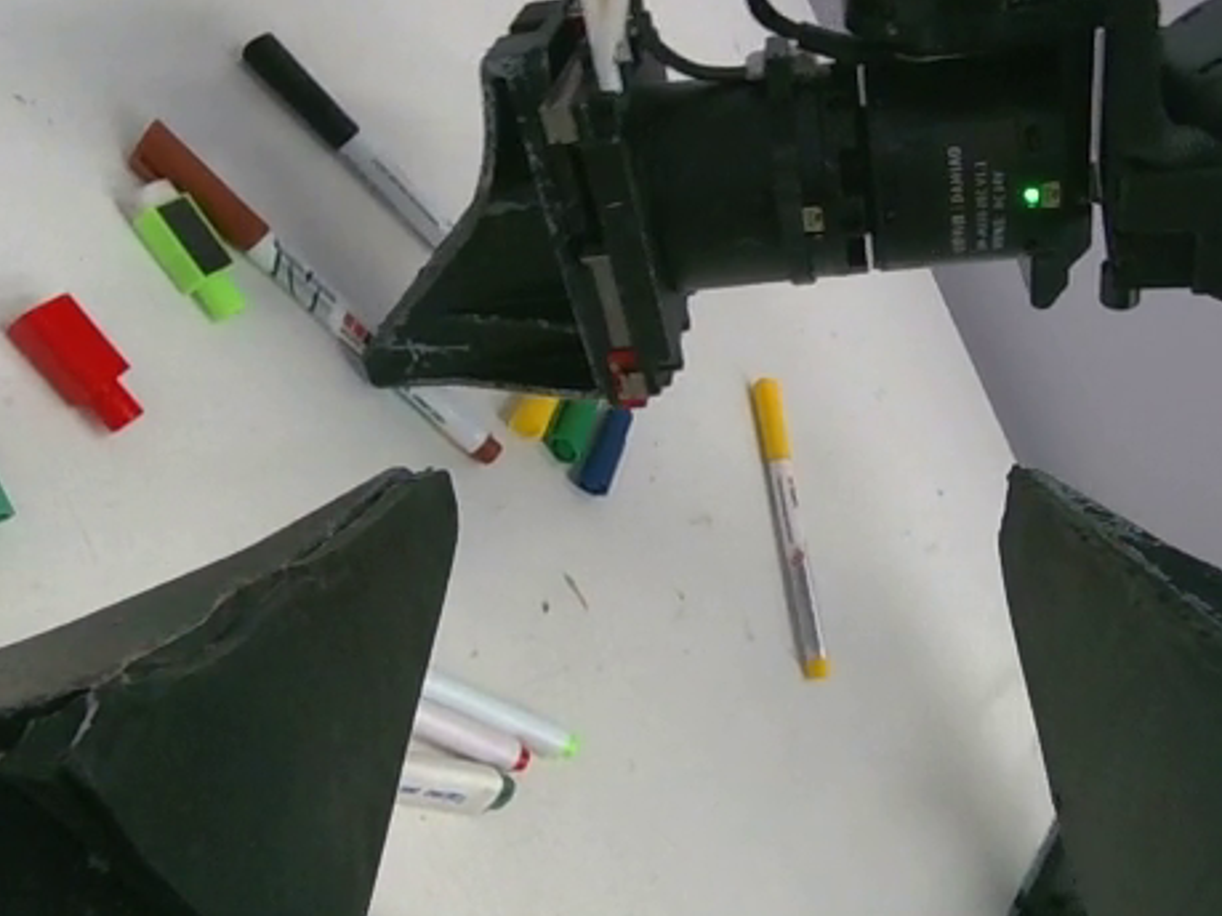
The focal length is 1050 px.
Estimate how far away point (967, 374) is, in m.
0.760
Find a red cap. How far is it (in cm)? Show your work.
Position in the image: (54, 336)
Endpoints: (33, 310), (134, 420)
Span in pixels = sqrt((134 - 33)^2 + (420 - 310)^2) = 149 px
True span: about 3.3 cm
Depth = focal length * true span / span in pixels = 1050 * 3.3 / 149 = 23.3 cm
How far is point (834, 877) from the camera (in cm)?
41.0
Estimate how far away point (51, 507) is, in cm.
23.8
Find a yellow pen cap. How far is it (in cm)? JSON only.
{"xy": [768, 398], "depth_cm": 50.1}
